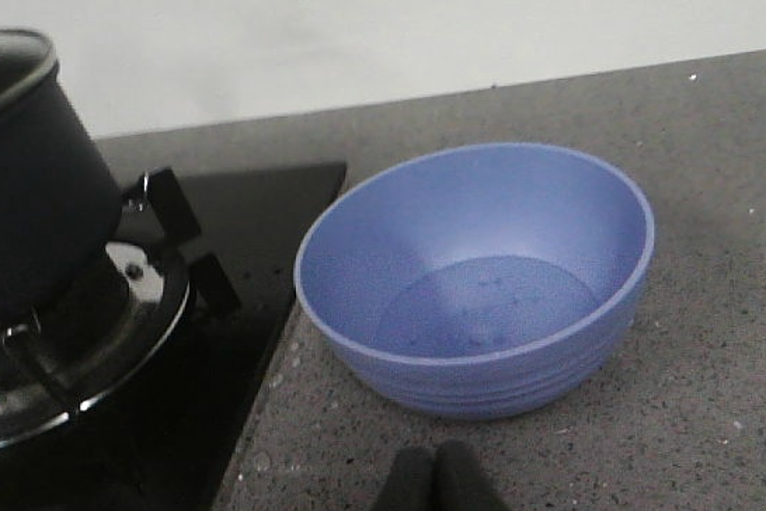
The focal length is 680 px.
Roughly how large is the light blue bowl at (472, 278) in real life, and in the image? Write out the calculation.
True size ≈ 13.6 cm
Edges: (295, 280), (643, 280)
Apparent size = 643 − 295 = 348 px
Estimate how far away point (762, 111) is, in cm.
44.9
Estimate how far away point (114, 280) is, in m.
0.386
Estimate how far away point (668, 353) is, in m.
0.311
